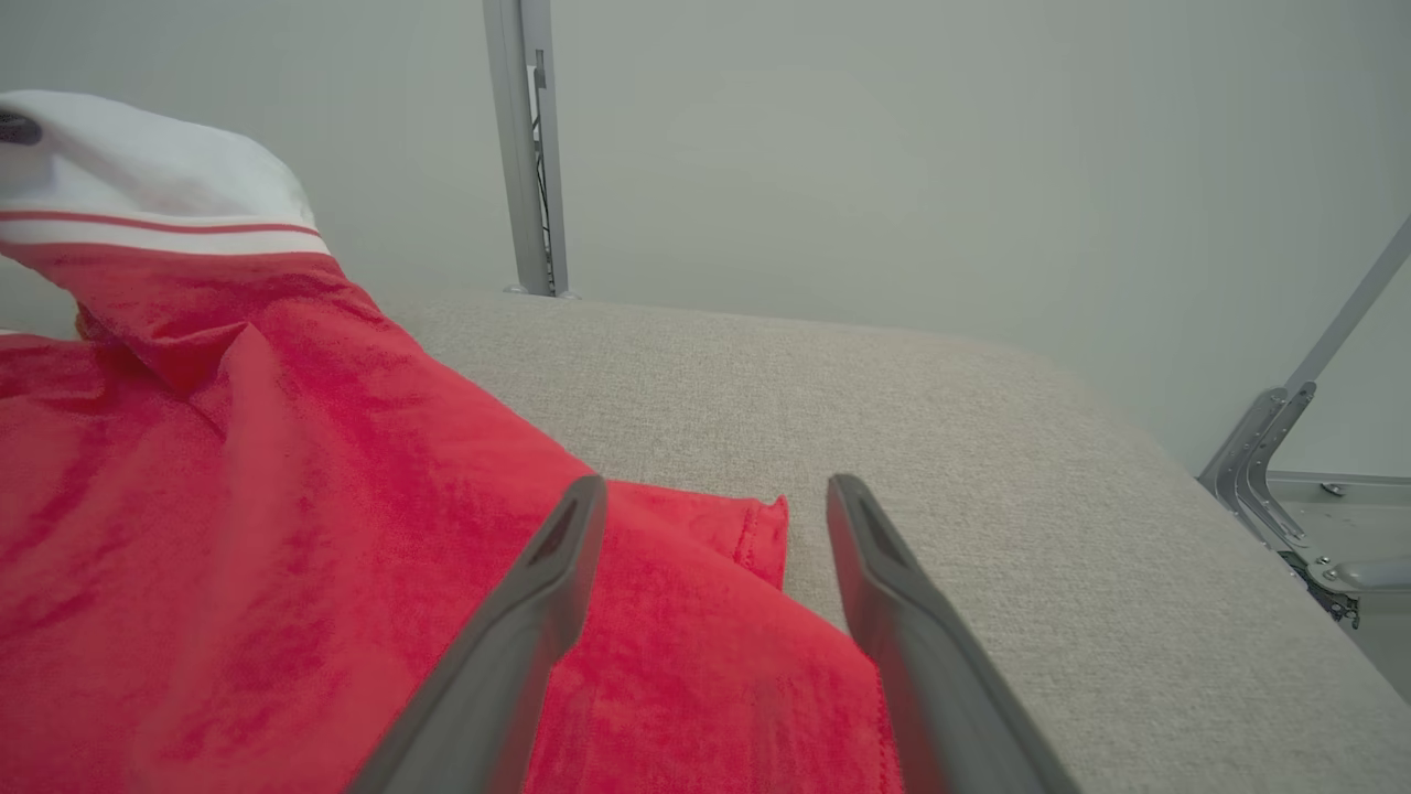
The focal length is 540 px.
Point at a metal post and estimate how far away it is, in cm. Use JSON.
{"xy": [524, 145], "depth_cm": 62.8}
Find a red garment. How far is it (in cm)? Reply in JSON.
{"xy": [277, 497], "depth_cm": 18.2}
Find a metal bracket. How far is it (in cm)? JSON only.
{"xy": [1257, 463], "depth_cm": 76.6}
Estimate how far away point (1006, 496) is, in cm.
24.9
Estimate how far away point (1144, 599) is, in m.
0.210
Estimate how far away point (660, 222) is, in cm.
65.9
